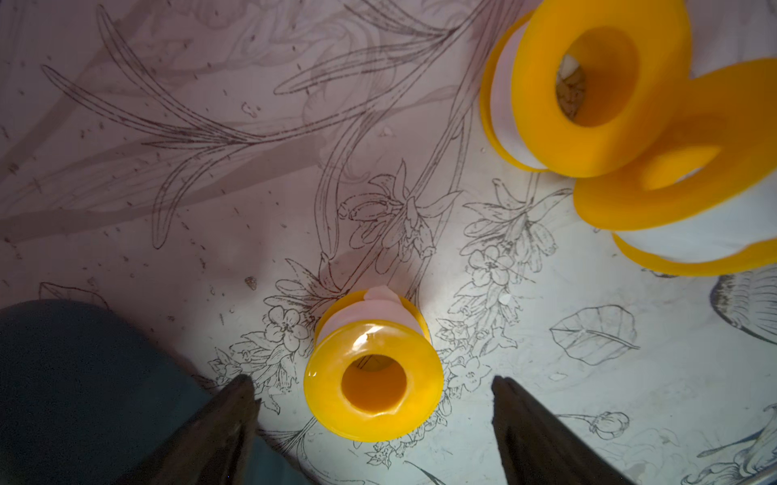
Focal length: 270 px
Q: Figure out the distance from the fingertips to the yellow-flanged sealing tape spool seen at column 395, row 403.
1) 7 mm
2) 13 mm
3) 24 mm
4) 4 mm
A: 3) 24 mm
